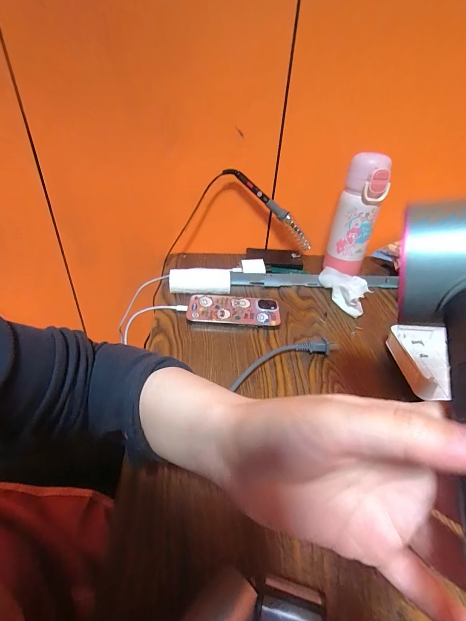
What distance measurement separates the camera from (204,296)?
0.50m

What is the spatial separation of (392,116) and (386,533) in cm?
81.4

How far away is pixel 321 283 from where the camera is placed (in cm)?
55.4

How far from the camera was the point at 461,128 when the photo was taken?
0.70 meters

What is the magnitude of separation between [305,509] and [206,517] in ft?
0.55

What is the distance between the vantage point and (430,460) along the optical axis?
9.0 cm

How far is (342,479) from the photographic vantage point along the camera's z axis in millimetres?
131

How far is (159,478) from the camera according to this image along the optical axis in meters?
0.28

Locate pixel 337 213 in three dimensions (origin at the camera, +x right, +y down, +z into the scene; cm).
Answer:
(18.6, -17.3, 54.1)

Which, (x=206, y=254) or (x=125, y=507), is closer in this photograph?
(x=125, y=507)

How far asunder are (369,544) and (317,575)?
0.493 feet

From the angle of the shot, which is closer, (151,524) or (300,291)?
(151,524)

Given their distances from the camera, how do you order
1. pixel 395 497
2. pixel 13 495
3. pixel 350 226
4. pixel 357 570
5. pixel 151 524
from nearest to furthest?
pixel 395 497
pixel 357 570
pixel 151 524
pixel 13 495
pixel 350 226

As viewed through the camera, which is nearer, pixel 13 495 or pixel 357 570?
pixel 357 570

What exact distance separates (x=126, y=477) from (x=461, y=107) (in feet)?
3.07

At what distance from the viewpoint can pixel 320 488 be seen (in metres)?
0.13

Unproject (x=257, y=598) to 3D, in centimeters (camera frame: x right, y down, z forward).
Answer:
(1.6, 18.3, 19.3)

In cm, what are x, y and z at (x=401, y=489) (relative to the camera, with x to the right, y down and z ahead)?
(6.9, 7.3, 12.4)

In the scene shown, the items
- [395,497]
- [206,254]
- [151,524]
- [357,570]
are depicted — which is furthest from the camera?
[206,254]

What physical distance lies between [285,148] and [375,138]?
235 mm

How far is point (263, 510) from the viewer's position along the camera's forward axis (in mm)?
139

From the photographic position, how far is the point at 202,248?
2.137 ft

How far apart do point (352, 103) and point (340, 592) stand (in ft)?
2.51
